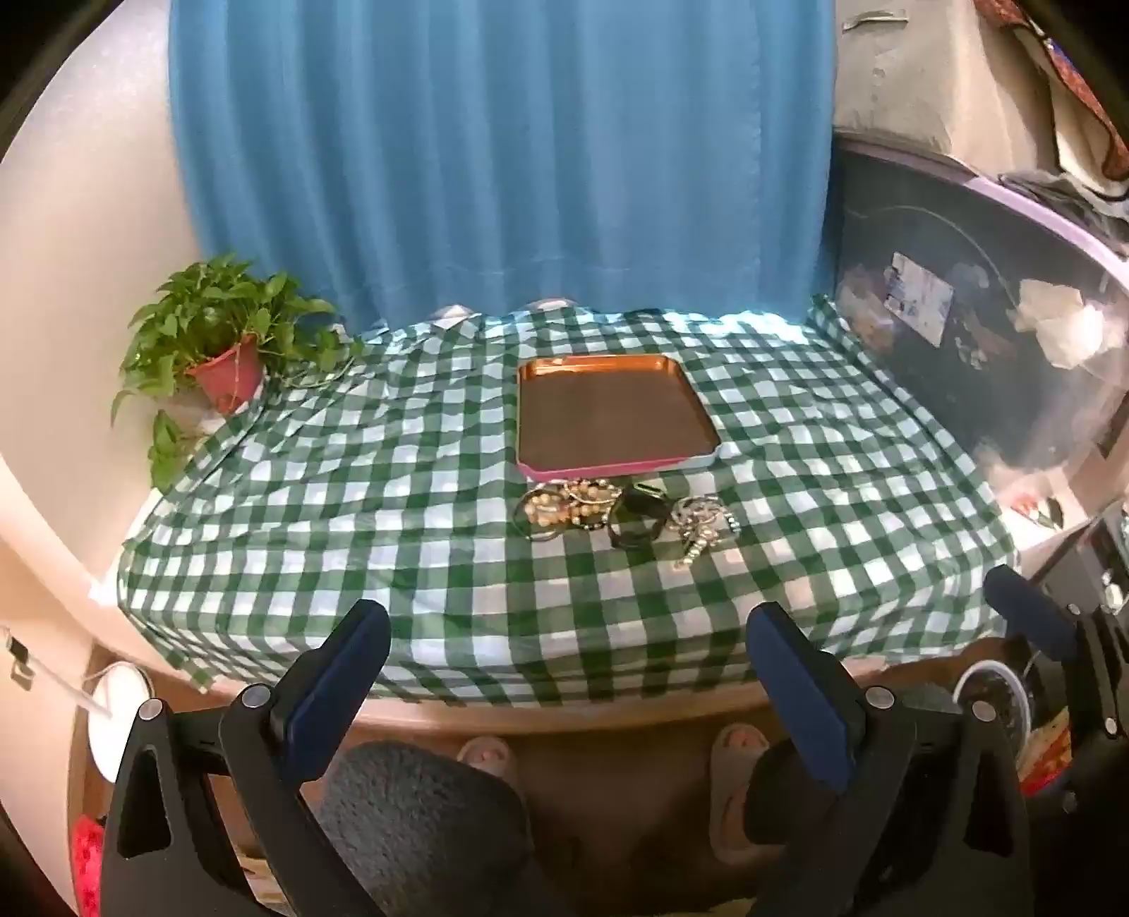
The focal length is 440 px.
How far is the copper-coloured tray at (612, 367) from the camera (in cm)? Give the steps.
Real span ≈ 26.0 cm
Edges: (518, 420), (705, 410)
Apparent span = √((705 - 518)² + (420 - 410)²) = 187 px
Distance = focal length · real span / apparent span = 440 · 26.0 / 187 = 61.2 cm
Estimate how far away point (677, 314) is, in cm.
82.2
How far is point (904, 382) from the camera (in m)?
0.578
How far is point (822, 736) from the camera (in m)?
0.067
